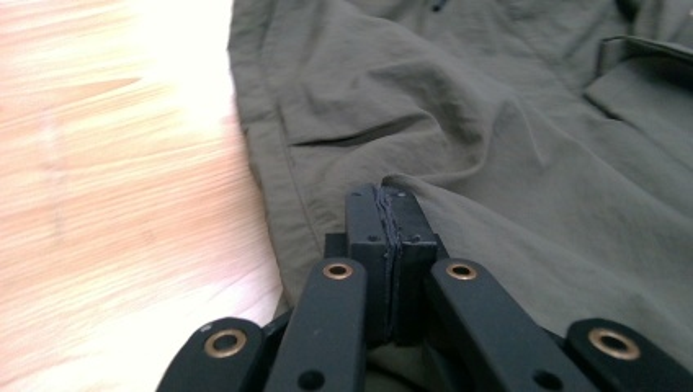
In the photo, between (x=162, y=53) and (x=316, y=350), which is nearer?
(x=316, y=350)

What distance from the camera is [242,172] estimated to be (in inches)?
7.69

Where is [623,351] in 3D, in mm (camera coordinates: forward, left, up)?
(54, -43, -24)

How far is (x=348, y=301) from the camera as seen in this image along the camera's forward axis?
0.07 metres

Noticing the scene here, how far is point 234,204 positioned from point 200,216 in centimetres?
1.8

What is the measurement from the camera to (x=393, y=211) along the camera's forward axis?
10.4 cm

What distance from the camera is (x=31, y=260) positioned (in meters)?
0.16

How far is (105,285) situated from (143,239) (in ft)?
0.08

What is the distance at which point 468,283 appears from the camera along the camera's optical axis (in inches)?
2.78

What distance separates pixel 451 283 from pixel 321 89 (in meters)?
0.17

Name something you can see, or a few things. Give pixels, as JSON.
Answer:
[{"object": "shorts", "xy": [491, 123]}]

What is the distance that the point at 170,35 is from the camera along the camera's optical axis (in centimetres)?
24.0

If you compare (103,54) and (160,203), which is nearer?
(160,203)

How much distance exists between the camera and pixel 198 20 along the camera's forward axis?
0.25 metres

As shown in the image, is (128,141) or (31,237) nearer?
(31,237)

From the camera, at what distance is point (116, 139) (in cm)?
19.3

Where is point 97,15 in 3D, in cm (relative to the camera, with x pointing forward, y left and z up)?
(24.0, 17.0, 12.3)

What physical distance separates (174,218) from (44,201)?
0.06 meters
